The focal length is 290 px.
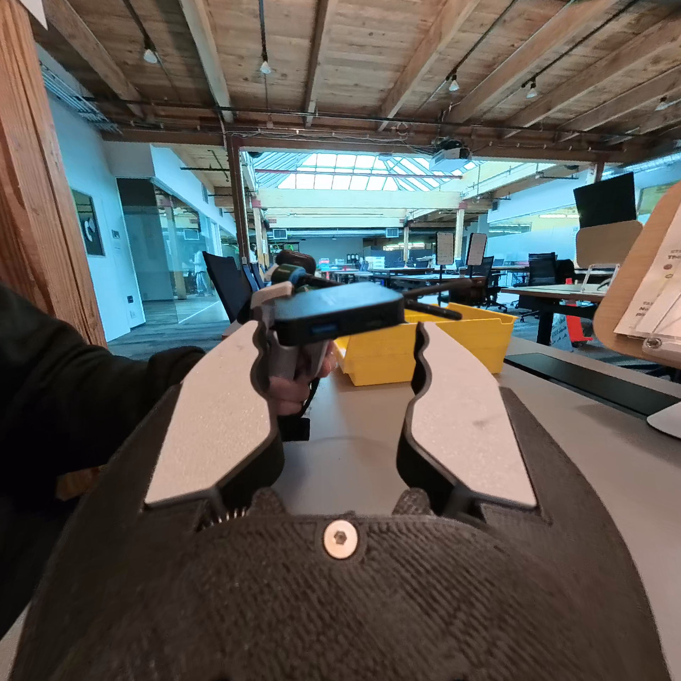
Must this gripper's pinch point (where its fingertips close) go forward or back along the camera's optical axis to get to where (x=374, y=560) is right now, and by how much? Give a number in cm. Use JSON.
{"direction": "back", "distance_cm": 9.7}

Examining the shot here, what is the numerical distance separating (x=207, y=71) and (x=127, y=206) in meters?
2.549

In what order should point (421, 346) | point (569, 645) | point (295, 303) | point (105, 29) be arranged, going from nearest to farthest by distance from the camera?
point (569, 645), point (421, 346), point (295, 303), point (105, 29)

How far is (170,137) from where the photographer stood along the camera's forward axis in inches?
173.11

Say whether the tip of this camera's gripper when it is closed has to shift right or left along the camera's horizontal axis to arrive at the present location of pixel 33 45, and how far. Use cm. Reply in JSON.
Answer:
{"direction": "left", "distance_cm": 66.8}

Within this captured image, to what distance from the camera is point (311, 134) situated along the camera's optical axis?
4749mm

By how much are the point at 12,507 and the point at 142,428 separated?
374 millimetres

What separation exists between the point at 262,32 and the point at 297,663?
15.146 ft

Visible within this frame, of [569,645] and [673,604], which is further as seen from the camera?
[673,604]

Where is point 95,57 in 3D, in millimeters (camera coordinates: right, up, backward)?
(-2675, 3089, -3116)

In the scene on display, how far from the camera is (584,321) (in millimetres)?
3903

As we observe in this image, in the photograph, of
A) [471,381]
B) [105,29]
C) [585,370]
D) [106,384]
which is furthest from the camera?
[105,29]

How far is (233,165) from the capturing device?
4.631 meters

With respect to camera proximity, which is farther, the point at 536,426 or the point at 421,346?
the point at 421,346

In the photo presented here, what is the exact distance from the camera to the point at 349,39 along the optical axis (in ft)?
10.814

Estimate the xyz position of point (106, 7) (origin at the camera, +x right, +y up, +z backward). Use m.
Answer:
(-2.282, 3.253, -2.792)

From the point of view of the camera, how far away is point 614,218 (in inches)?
58.73

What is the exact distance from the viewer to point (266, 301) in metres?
0.194

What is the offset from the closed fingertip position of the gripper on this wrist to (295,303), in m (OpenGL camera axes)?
(-0.023, 0.011, -0.001)

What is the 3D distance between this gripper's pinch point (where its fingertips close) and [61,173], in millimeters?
929

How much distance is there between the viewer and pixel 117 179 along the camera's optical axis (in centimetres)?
454.0

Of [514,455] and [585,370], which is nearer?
[514,455]

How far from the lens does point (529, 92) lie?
13.213ft

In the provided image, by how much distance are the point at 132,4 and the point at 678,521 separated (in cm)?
481.4

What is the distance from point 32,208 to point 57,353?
0.501 m

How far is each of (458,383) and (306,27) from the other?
458.0 cm

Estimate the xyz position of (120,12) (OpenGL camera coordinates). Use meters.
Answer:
(-2.193, 3.264, -2.848)
